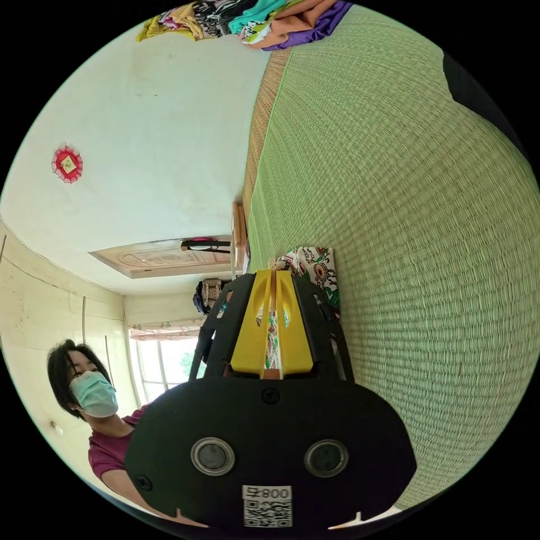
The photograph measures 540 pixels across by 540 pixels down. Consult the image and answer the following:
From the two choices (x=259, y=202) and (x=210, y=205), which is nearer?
(x=259, y=202)

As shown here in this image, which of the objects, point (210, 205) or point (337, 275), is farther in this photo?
point (210, 205)

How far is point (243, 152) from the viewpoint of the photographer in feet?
2.28

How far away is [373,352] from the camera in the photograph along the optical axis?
0.13m

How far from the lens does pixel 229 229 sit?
1400mm

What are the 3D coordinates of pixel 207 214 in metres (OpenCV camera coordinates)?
(-0.526, -0.483, 1.148)

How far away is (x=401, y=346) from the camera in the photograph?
98mm

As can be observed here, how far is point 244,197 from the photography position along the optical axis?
941mm

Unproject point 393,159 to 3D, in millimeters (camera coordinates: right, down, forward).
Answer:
(101, -97, 86)

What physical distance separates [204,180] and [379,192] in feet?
3.35

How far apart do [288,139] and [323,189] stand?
0.19 metres

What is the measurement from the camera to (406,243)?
0.09 meters

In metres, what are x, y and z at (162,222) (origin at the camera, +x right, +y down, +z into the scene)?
(-0.925, -0.441, 1.095)

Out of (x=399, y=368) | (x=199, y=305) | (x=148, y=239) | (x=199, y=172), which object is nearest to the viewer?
(x=399, y=368)

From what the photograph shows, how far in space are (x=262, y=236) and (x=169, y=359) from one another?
12.951 feet

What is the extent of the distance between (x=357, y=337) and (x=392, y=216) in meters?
0.13

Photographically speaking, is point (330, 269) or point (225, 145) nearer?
point (330, 269)

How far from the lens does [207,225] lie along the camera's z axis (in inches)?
50.69

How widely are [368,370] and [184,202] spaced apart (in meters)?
1.27

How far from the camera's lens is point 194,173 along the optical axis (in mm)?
754

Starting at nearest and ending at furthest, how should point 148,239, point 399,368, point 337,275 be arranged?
1. point 399,368
2. point 337,275
3. point 148,239

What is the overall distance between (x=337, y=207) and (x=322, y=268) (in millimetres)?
78

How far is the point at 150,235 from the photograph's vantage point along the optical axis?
3.964 feet
